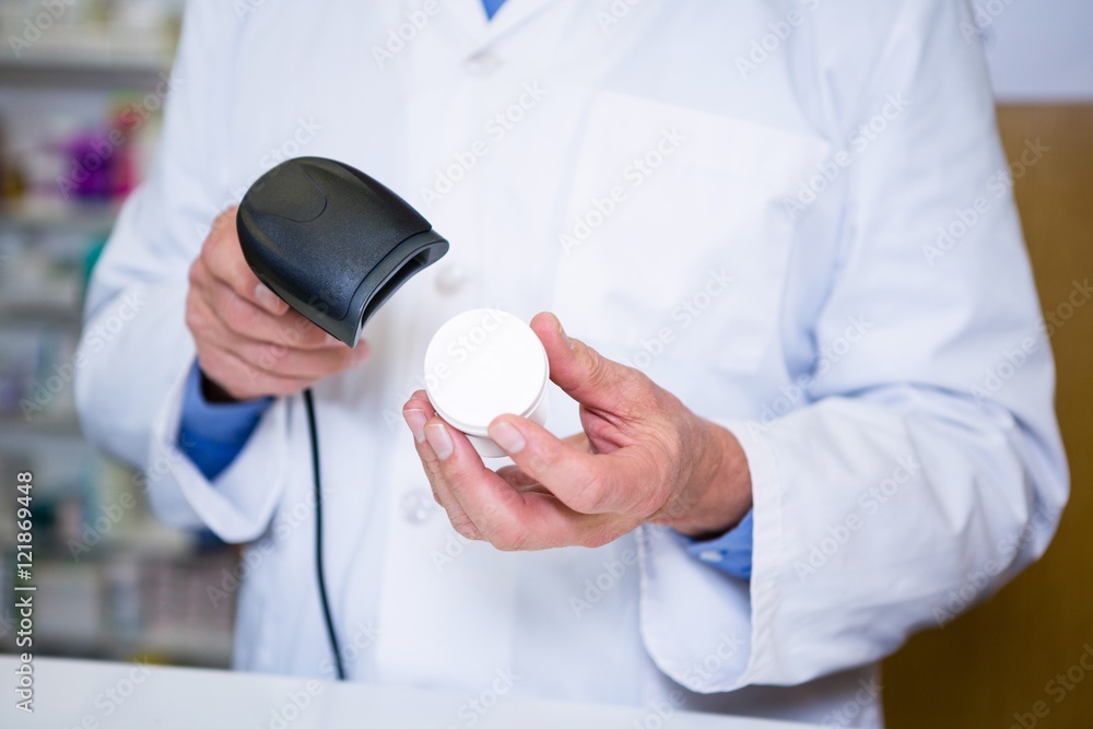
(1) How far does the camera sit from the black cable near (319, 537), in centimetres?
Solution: The depth is 56.7 centimetres.
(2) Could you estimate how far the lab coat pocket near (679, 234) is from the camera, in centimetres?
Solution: That's 56.3 centimetres.
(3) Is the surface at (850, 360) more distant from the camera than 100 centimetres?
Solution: no
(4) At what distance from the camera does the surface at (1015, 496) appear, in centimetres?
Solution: It's 55.3 centimetres away.
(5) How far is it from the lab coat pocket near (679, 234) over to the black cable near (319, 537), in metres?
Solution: Estimated: 0.211 metres.
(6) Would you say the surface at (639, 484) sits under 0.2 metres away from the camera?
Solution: no
